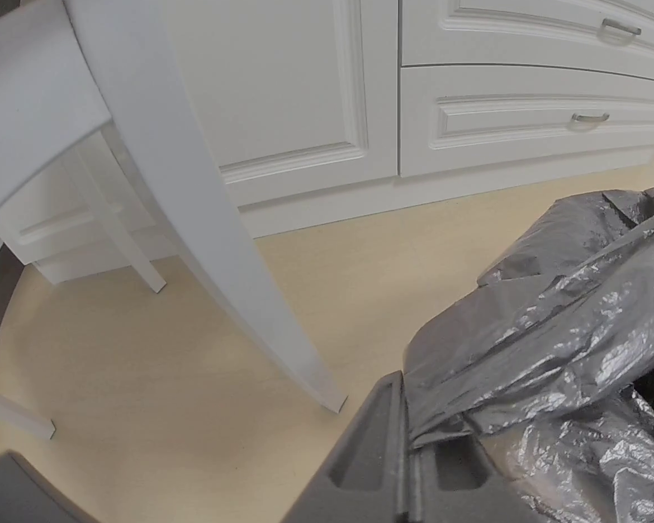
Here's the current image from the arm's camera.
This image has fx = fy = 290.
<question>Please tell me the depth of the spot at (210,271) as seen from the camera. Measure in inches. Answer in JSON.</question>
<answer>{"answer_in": 4.6}</answer>
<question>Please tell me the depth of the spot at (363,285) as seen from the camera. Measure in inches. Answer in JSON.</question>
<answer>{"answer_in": 17.2}</answer>
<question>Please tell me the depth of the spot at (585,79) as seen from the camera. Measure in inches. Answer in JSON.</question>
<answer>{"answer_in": 11.9}</answer>
